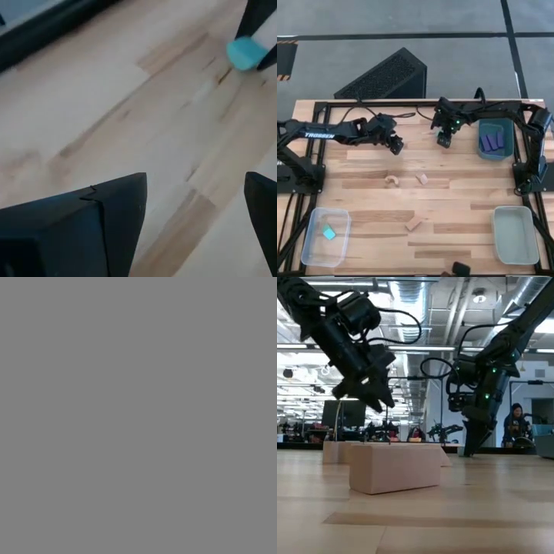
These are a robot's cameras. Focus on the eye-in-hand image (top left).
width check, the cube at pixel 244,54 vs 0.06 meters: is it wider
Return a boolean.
false
